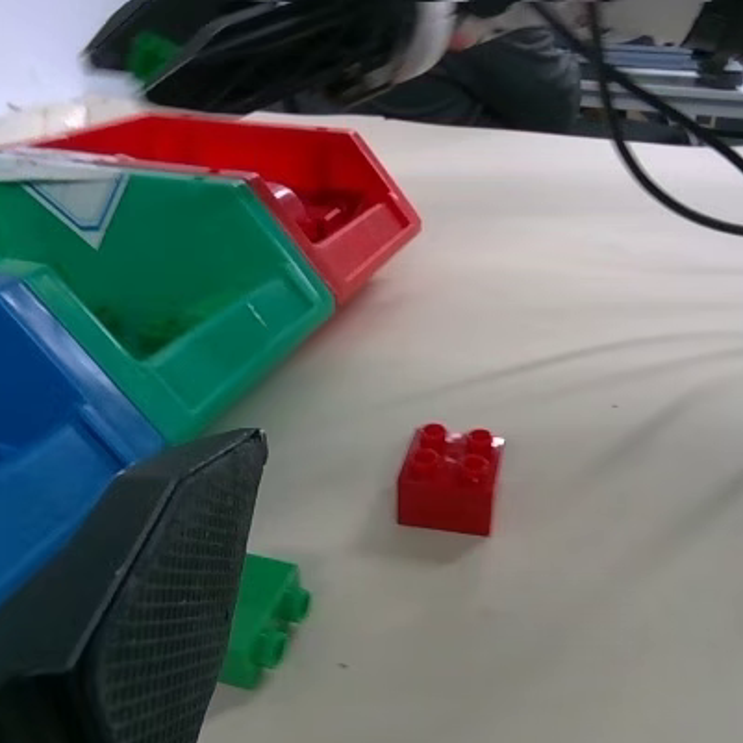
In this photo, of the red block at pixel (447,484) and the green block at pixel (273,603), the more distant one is the red block.
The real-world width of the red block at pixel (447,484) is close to 3 centimetres.
